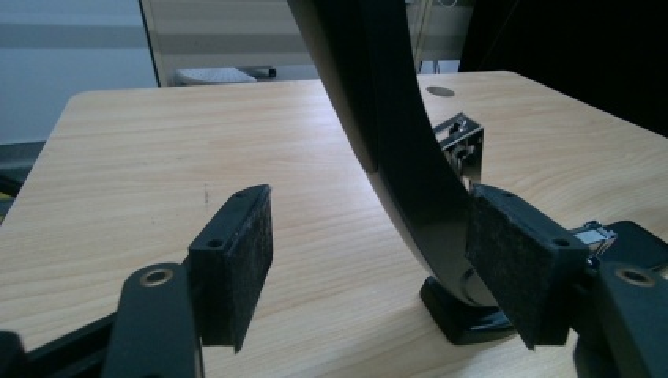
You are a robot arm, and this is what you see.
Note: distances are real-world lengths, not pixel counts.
Measure how far point (355, 254) and point (645, 229) are from each other. Tell me briefly.
The estimated distance from point (645, 229) to point (355, 254) is 26.3 centimetres.
Of the two, point (470, 295) and point (645, 229), which is closest to the camera? Use a full sentence.
The nearer to the camera, of point (470, 295) and point (645, 229), is point (470, 295).
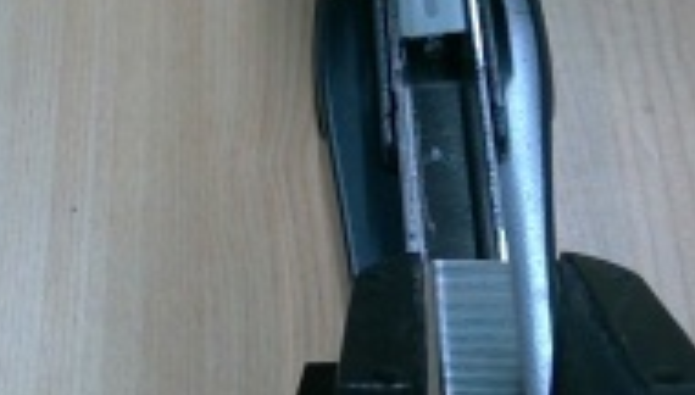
Measure how far point (85, 327) and point (250, 327) are from each other. Tell me briefly.
The estimated distance from point (250, 327) to point (85, 327) is 3.7 centimetres.
Of the two, point (459, 367) and point (85, 327), which is closest to the camera? Use a full sentence.
The nearer to the camera, of point (459, 367) and point (85, 327), is point (459, 367).
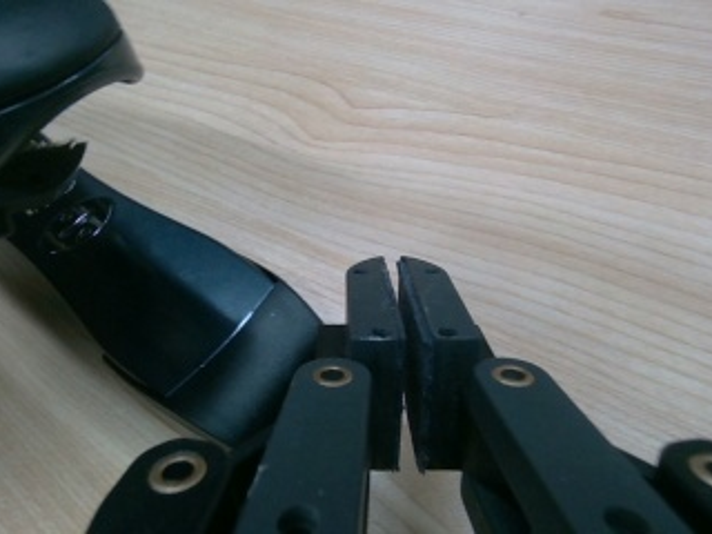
Measure how far point (541, 127) and point (161, 208) are from each other. Tell me briefly.
The estimated distance from point (161, 208) to point (541, 127) is 15.3 centimetres.
Of the two, point (437, 417) and point (639, 114), which is closest to the camera? Use a full sentence.
The nearer to the camera, of point (437, 417) and point (639, 114), is point (437, 417).
